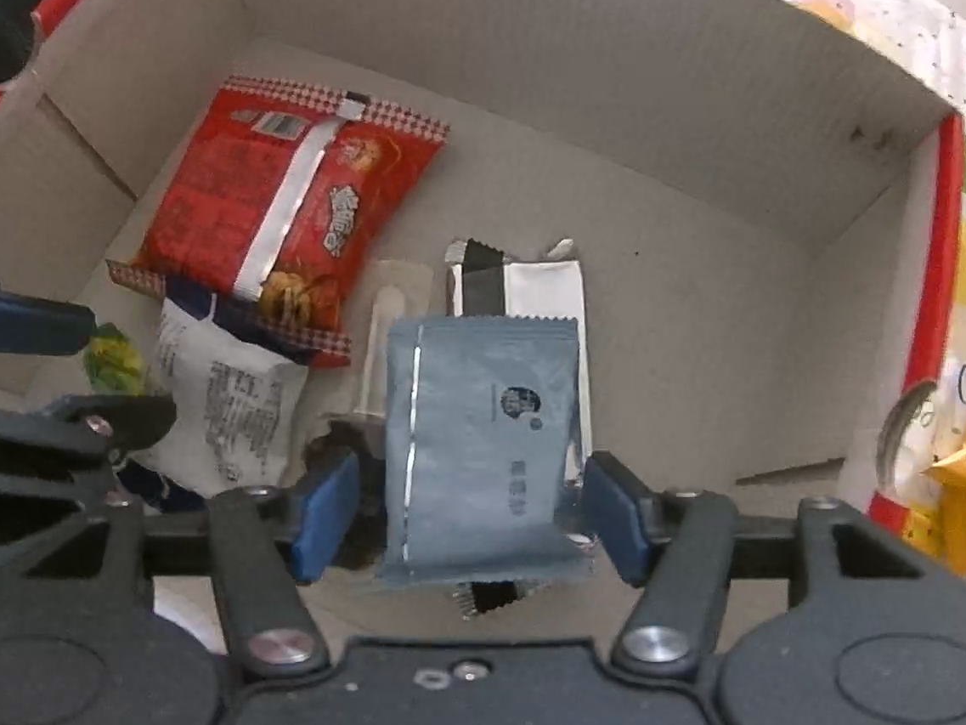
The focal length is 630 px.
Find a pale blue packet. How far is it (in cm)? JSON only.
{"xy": [483, 414], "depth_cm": 18.2}
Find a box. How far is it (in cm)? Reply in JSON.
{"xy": [752, 184], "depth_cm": 21.6}
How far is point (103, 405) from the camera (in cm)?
13.8
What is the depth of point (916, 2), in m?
0.29
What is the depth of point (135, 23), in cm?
19.5
